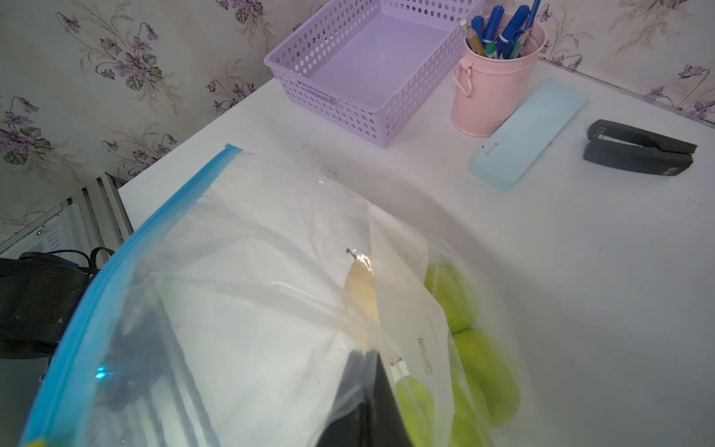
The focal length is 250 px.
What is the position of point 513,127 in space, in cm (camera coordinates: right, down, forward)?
(22.2, -12.8, 36.1)

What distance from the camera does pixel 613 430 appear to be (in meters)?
0.227

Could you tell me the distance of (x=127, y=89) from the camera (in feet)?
1.475

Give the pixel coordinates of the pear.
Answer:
[361,288]

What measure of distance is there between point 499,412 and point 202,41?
2.290 feet

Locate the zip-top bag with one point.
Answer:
[251,310]

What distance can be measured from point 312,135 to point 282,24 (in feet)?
0.971

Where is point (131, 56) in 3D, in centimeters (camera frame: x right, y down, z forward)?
(-39.0, -26.6, 42.9)

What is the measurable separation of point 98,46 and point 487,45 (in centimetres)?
58.2

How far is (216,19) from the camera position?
0.476 m

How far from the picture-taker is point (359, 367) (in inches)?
3.24

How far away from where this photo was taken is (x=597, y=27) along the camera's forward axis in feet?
1.348

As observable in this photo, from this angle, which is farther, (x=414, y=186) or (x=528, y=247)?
(x=414, y=186)

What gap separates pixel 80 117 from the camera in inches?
16.95

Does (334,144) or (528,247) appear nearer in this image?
(528,247)

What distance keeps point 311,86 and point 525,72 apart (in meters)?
0.296

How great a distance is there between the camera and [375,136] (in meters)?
0.398

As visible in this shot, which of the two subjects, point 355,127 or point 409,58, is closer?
point 355,127

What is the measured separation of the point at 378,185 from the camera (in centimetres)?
38.2
